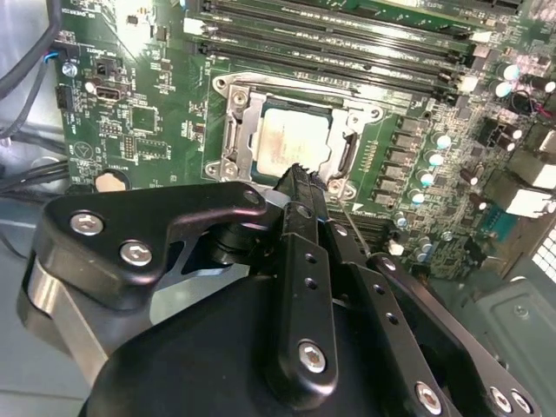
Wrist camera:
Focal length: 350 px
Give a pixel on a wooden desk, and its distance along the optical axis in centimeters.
Not visible

Could you work out the distance between the cpu at (291, 143) and the surface at (287, 332)?
Approx. 15.9 cm

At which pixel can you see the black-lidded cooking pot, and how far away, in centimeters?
No black-lidded cooking pot in this image

